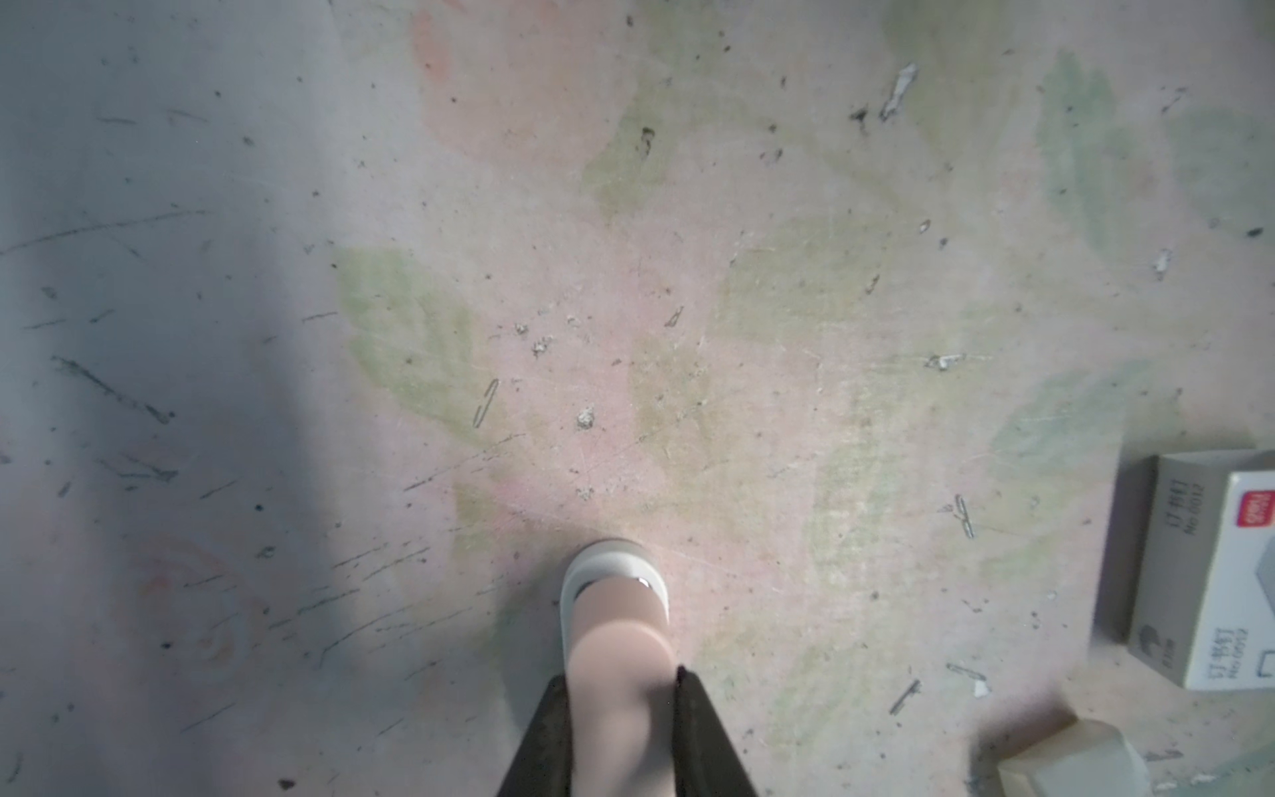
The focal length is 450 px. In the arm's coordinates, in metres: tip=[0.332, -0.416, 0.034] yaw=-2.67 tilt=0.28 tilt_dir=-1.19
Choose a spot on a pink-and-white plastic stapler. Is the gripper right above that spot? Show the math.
Pink-and-white plastic stapler: at (616, 621)
Going straight down, the gripper lands at: (617, 692)
Offset right in the picture ≈ -0.001 m
Offset up in the picture ≈ 0.018 m
Picture right, in the arm's axes = (cos(yaw), sin(yaw)) = (cos(-2.67), sin(-2.67)) = (-0.891, -0.454)
Picture up, in the arm's axes = (-sin(yaw), cos(yaw)) = (0.454, -0.891)
Move = offset right × picture right + offset up × picture up = -0.001 × (-0.891, -0.454) + 0.018 × (0.454, -0.891) = (0.009, -0.016) m
Target = tip + move = (0.332, -0.416) + (0.009, -0.016) = (0.341, -0.432) m
Length of the move = √(0.009² + (-0.016)²) = 0.018 m
Lined up (within 0.02 m)? 0.018 < 0.02, so yes
